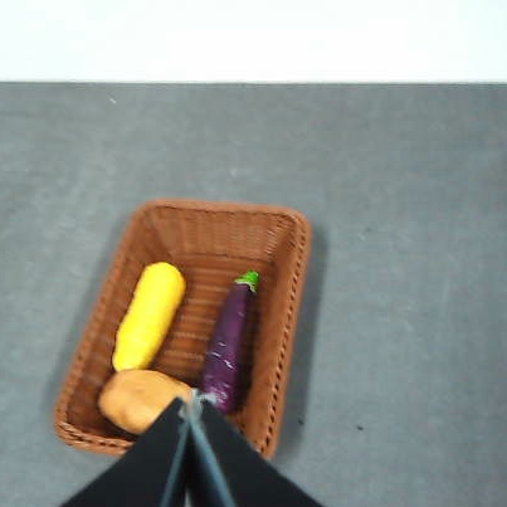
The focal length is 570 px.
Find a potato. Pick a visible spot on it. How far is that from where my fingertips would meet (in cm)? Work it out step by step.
Where the fingertips would meet: pixel (195, 409), depth ≈ 13.4 cm
Potato: pixel (133, 396), depth ≈ 48.1 cm
Forward = object depth - fingertip depth = 48.1 - 13.4 = 34.7 cm
Right of the fingertips ≈ -5.3 cm
Down from the fingertips ≈ 5.6 cm
Distance = √(forward² + right² + down²) = √(34.7² + (-5.3)² + 5.6²) = 35.5 cm
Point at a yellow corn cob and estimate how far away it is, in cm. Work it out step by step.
Position in the image: (159, 288)
Edges: (128, 310), (168, 328)
Apparent size = √((168 - 128)² + (328 - 310)²) = 44 px
Actual size ≈ 4.3 cm
Distance from the camera = focal length × actual size / apparent size = 570 × 4.3 / 44 = 55.7 cm
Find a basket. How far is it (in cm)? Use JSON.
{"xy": [215, 239], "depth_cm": 62.8}
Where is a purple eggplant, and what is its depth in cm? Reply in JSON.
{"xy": [220, 365], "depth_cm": 51.2}
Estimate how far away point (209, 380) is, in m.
0.506
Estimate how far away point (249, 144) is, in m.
0.758
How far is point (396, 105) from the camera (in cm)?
77.4
